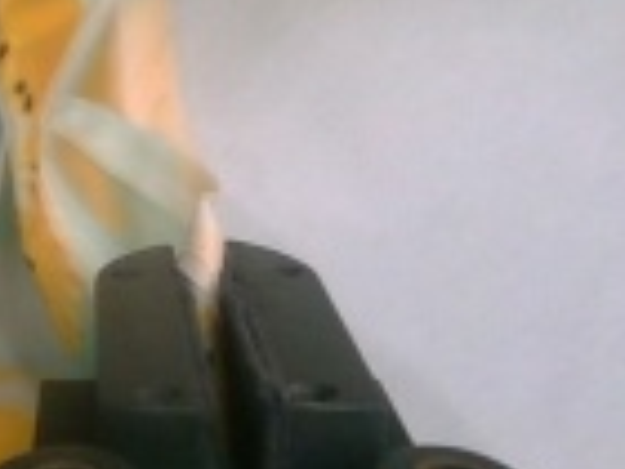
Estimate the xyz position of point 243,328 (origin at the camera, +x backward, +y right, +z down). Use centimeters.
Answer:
(-8.8, -0.6, 0.9)

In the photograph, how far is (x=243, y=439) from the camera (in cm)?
8.3

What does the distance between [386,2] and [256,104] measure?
0.026 metres

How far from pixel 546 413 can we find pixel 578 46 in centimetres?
5.4

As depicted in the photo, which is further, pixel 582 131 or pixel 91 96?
pixel 582 131

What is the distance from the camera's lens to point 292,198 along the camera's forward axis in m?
0.135

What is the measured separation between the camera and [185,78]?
139 millimetres

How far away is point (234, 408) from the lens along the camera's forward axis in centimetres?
8.7

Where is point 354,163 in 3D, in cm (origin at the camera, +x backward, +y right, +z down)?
(-13.8, 0.5, -1.0)

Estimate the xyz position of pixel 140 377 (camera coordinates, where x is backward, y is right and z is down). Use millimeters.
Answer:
(-79, -14, 12)

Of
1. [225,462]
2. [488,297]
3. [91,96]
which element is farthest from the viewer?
[488,297]

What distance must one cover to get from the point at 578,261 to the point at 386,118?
0.032m

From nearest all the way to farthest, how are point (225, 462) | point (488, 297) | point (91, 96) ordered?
point (225, 462) → point (91, 96) → point (488, 297)

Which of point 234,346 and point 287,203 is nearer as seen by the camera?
point 234,346

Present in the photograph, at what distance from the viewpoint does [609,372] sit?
13.2 cm

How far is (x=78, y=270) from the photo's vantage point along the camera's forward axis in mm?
97

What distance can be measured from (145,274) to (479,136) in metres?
0.063

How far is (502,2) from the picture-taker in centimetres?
15.1

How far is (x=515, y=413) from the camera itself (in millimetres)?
128

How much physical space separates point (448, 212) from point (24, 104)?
2.37 inches

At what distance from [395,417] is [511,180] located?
0.068 metres

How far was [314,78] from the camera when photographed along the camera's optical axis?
5.60 inches
